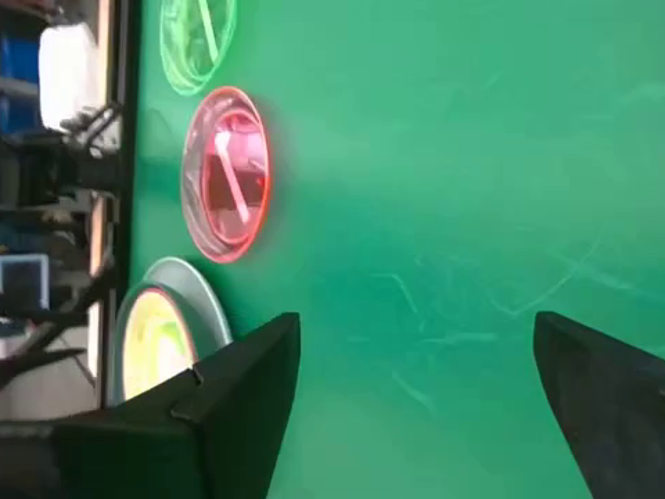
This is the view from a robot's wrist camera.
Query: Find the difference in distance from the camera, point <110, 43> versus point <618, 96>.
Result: 45.1 cm
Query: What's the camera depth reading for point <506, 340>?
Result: 22.6 cm
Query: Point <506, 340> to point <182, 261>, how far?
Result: 35.4 cm
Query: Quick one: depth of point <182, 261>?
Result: 47.9 cm
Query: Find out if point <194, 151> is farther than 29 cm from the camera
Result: yes
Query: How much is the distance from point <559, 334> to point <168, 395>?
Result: 7.4 cm
